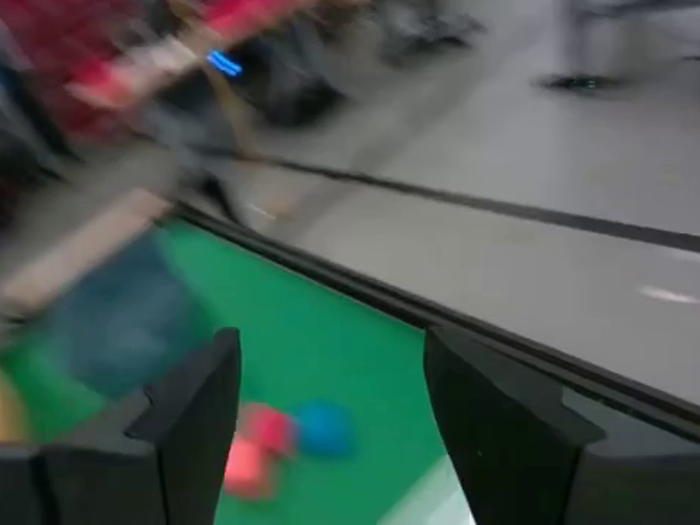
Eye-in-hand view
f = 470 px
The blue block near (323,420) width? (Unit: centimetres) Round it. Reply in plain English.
The span of the blue block near (323,420) from edge to edge is 4 centimeters.
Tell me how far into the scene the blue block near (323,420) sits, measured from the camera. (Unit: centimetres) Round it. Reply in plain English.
From the look of it, the blue block near (323,420) is 36 centimeters from the camera.
